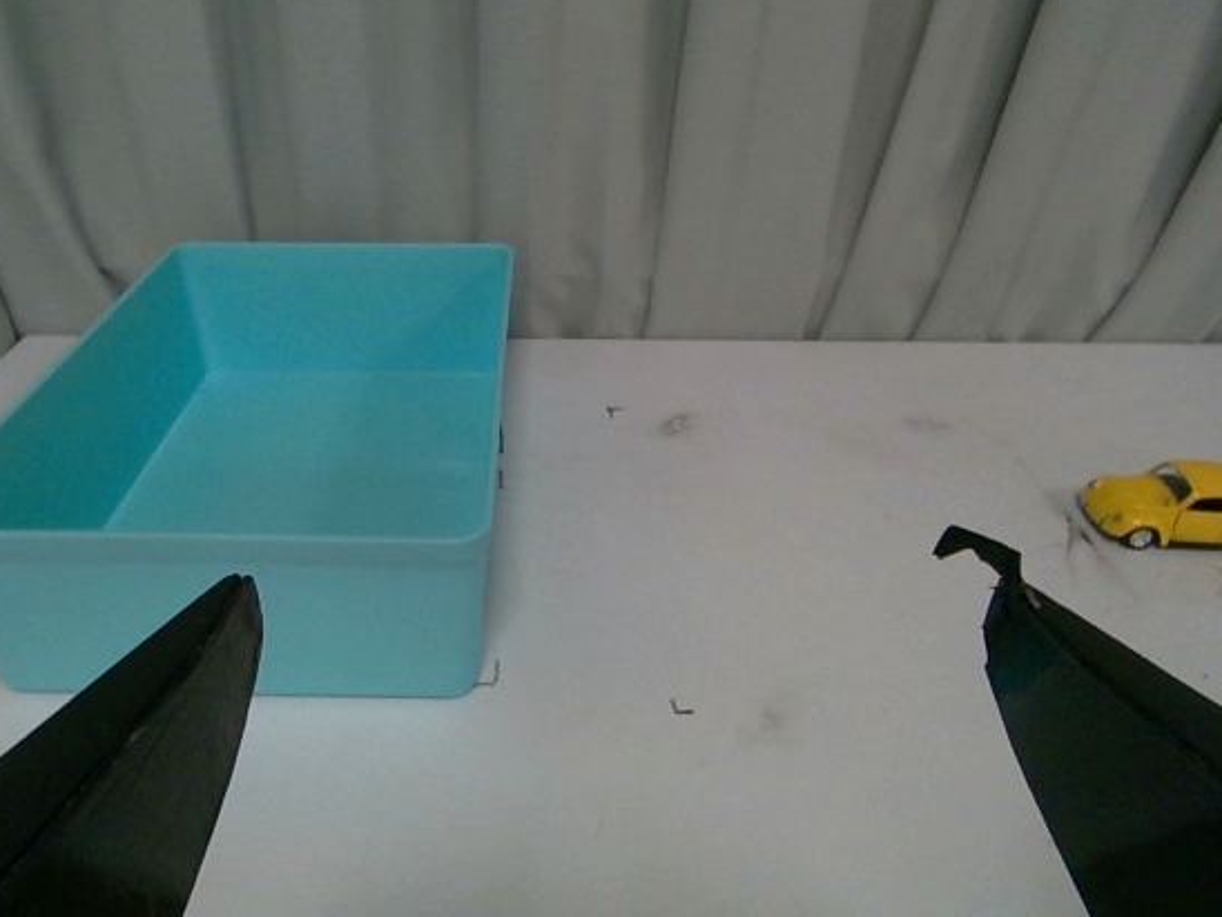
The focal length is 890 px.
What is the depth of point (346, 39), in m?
0.565
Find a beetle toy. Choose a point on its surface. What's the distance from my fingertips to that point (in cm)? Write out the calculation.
Where the fingertips would meet: at (603, 582), depth: about 10.2 cm
Beetle toy: at (1174, 503), depth: about 47.6 cm
Ahead = object depth - fingertip depth = 47.6 - 10.2 = 37.4 cm
Right of the fingertips: about 34.1 cm
Down from the fingertips: about 3.7 cm
Distance = sqrt(ahead^2 + right^2 + down^2) = sqrt(37.4^2 + 34.1^2 + 3.7^2) = 50.7 cm
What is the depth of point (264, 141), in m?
0.607
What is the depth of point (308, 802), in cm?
36.5
